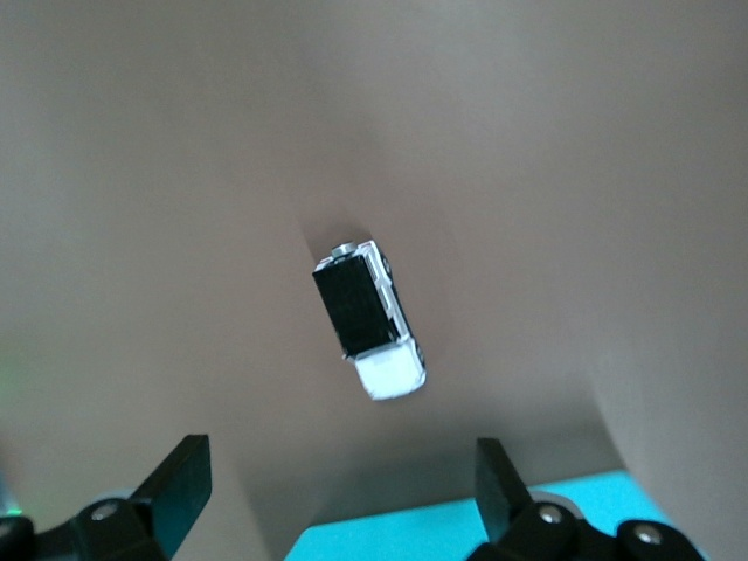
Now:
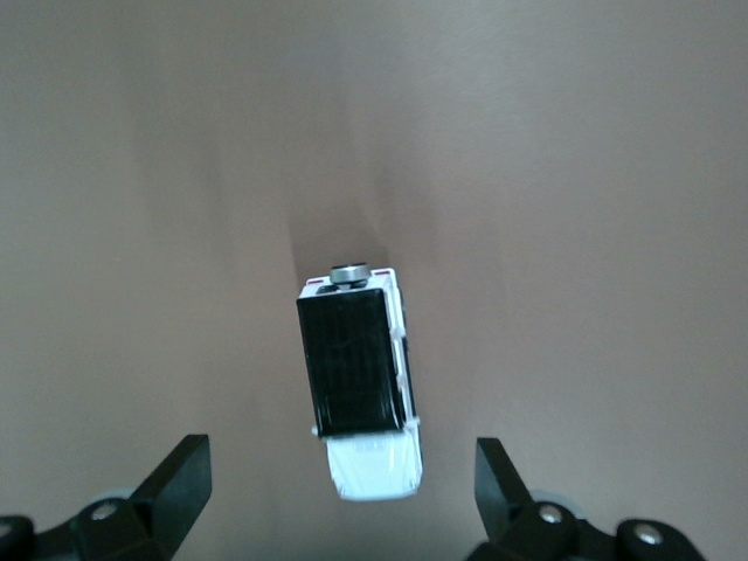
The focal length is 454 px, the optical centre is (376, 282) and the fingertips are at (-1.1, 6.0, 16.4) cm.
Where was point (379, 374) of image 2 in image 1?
[373, 308]
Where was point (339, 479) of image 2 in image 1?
[369, 387]
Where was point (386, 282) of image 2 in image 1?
[368, 250]
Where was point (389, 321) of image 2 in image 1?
[373, 274]
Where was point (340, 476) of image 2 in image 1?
[370, 384]
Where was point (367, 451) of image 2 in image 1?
[381, 363]
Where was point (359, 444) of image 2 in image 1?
[375, 359]
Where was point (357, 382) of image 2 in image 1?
[360, 316]
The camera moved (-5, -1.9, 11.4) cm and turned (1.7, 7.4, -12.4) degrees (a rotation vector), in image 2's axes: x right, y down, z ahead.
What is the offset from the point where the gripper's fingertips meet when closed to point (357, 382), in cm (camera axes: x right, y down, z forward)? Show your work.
Same point in image 1: (360, 316)
Lens distortion: small
Corrected for the turn = (360, 316) rotated by (-1.7, -7.4, 12.4) degrees = (292, 319)
Disparity in x = 292 - 357 = -65 px
Pixels from centre = 292 - 376 = -84 px
Depth = (focal length × move right - pixels from centre × move ahead) / disparity = (454 × (-5) - (-84) × 11.4) / (-65) = (-2270 - (-957.6)) / (-65) = -1312.4 / (-65) = 20.2 cm
Right of the camera = (x - centre x) × depth / focal length = (357 - 376) × 20.2 / 454 = -0.8 cm
Down from the camera = (y - centre y) × depth / focal length = (382 - 282) × 20.2 / 454 = 4.4 cm
Offset = (right, down, depth) - fingertips = (-0.8, 4.4, 20.2) - (-1.1, 6.0, 16.4) = (0.3, -1.6, 3.8) cm
Would closing now pinch that exact spot? no
